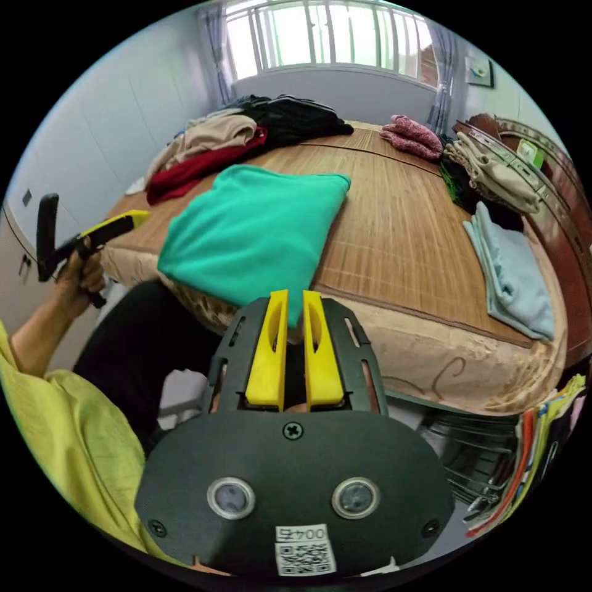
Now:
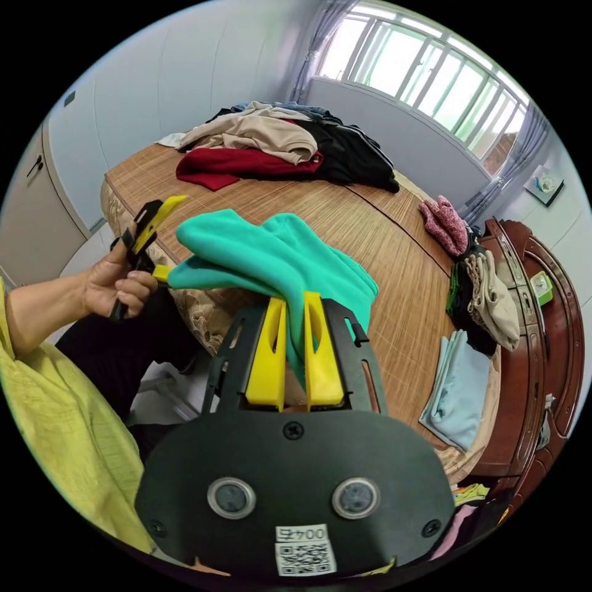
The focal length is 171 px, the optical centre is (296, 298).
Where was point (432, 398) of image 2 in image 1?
[489, 281]
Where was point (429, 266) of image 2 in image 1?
[414, 172]
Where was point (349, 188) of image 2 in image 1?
[304, 143]
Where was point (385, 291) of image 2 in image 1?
[376, 196]
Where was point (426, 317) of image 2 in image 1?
[434, 208]
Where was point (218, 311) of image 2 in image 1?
hidden
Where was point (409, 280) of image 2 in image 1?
[397, 184]
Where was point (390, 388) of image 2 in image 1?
[433, 280]
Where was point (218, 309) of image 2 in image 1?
hidden
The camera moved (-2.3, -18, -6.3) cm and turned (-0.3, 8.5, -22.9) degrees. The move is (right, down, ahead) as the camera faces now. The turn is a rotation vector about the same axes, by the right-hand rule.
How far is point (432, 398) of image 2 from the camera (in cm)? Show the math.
Same point in image 1: (489, 281)
Lens distortion: too large to triangulate
Estimated depth ≈ 37.4 cm
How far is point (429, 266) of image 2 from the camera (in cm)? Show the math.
Same point in image 1: (414, 172)
Lens distortion: too large to triangulate
Estimated depth ≈ 67.4 cm
